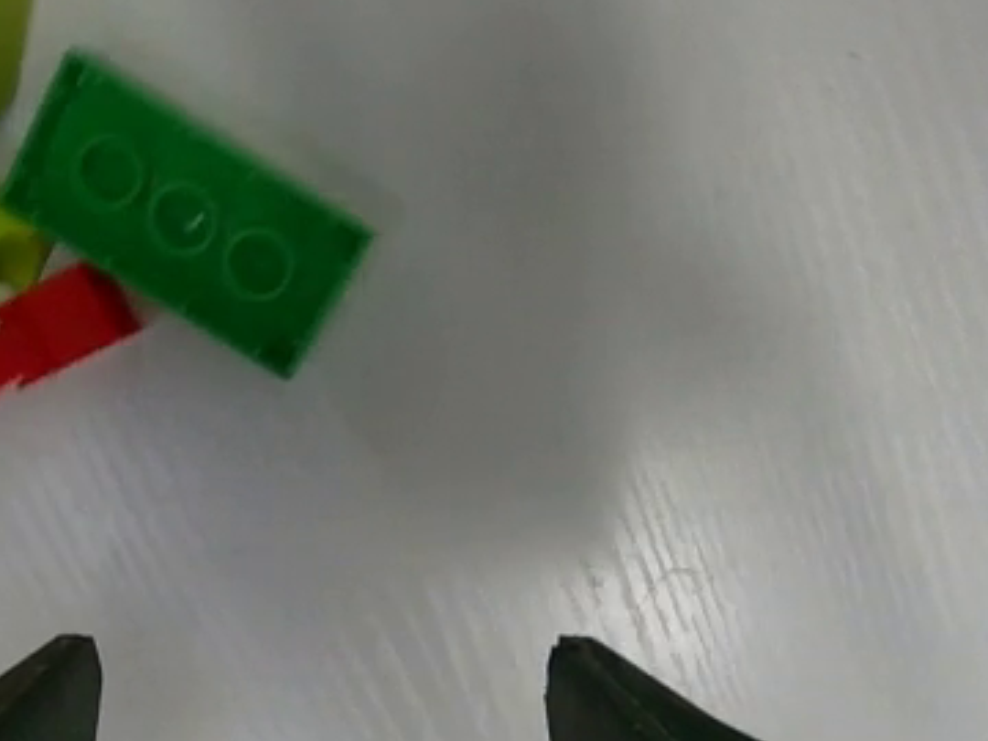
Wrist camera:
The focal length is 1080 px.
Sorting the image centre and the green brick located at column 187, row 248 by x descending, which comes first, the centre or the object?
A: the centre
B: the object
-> A
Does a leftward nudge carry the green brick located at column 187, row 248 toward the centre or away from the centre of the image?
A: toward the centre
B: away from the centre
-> B
